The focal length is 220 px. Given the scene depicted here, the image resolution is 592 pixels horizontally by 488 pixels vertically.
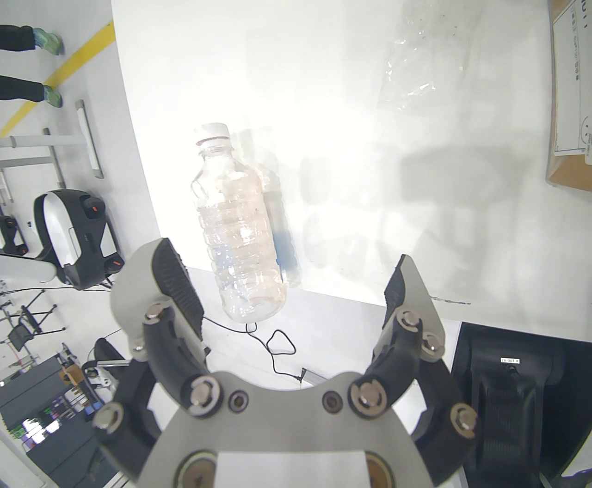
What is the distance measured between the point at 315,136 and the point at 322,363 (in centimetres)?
118.5

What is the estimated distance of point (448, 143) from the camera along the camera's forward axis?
14.7 cm

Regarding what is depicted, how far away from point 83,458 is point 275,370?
412.3cm

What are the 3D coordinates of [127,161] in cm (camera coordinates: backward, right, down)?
(-125.9, -94.8, -50.3)

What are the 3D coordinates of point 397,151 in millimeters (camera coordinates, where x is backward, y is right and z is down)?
(-164, 82, -72)

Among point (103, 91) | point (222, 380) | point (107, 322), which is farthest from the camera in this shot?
point (107, 322)

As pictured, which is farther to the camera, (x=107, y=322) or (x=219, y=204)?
(x=107, y=322)

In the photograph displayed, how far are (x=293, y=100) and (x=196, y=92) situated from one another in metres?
0.113

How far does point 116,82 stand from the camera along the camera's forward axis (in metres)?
1.096

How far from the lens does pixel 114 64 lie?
1063 millimetres

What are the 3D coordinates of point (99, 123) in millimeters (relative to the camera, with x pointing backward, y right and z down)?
(-1267, -1151, -753)

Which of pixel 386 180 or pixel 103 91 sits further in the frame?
pixel 103 91

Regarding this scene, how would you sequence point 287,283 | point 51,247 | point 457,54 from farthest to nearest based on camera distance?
point 51,247
point 287,283
point 457,54

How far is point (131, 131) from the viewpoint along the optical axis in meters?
1.166

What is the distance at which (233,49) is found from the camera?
19.2 cm

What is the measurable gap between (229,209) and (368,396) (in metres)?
0.168

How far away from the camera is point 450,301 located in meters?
0.180

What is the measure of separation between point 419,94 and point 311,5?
10.7cm

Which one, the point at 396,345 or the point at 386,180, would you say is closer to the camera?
the point at 396,345

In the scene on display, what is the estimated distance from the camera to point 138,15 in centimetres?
22.3

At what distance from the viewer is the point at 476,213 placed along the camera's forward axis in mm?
153

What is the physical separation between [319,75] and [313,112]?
0.087 feet

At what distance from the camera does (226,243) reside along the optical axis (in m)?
0.196
